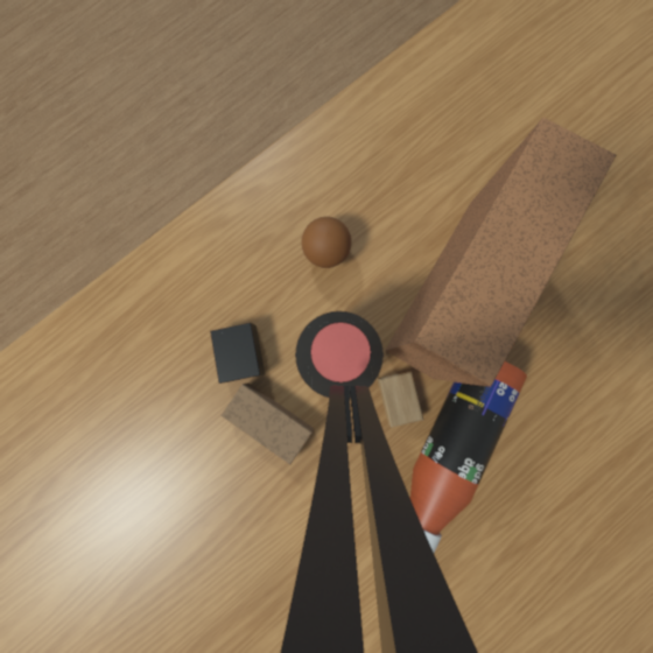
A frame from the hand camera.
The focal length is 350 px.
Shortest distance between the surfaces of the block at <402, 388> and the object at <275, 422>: 6.3 centimeters
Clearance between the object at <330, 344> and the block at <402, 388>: 1.1 centimeters
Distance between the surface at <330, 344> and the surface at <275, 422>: 12.9 centimeters
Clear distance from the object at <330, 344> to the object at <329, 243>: 4.8 centimeters
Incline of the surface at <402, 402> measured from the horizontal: 0°
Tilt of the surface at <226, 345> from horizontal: 0°
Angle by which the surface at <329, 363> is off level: 0°
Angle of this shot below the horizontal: 84°
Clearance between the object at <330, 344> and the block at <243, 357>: 3.7 centimeters
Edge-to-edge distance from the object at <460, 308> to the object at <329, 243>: 6.9 centimeters
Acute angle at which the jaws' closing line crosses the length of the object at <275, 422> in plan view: 32°
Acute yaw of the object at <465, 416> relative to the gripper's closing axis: 64°
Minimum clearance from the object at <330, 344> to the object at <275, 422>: 3.4 centimeters
